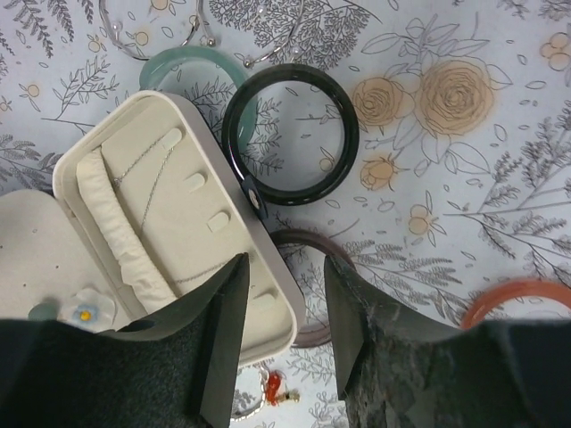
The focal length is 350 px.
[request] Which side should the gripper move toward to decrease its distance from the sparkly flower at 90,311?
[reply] left
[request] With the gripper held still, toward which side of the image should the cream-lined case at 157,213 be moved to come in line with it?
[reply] right
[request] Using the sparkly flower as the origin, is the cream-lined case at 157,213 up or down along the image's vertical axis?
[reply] up
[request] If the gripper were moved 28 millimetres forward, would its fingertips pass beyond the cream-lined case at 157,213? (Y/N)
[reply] N
